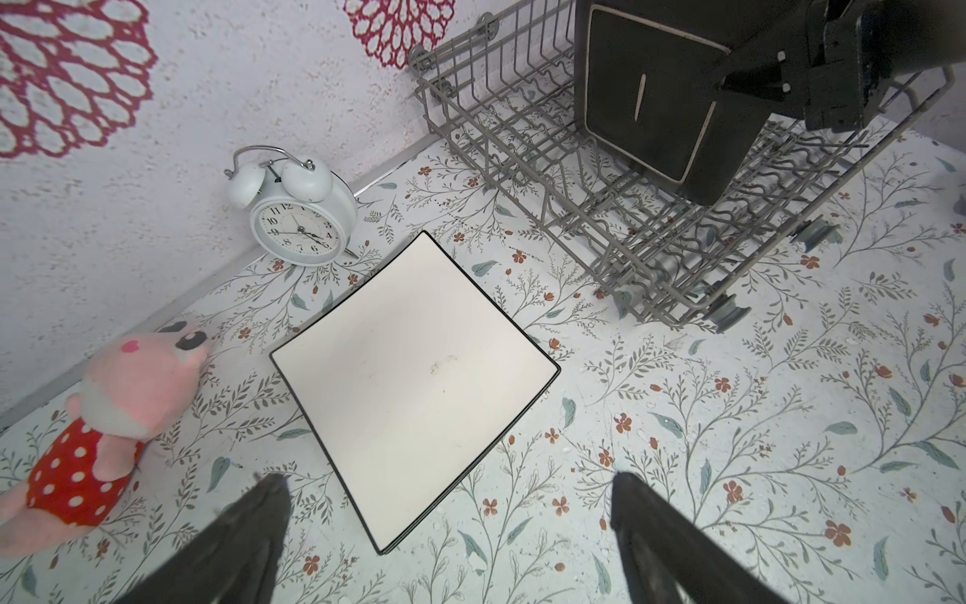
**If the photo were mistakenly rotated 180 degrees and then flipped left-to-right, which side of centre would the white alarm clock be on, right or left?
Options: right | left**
left

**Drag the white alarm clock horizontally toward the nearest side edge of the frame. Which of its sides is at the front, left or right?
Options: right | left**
left

